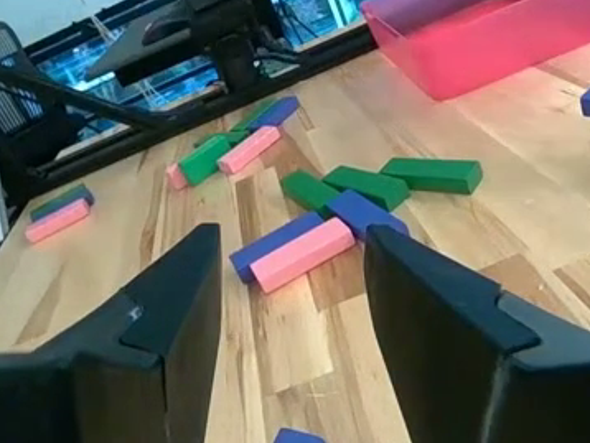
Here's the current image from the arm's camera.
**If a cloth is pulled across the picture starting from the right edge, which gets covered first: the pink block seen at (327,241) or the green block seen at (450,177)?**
the green block

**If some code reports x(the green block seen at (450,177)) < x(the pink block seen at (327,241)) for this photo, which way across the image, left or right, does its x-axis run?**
left

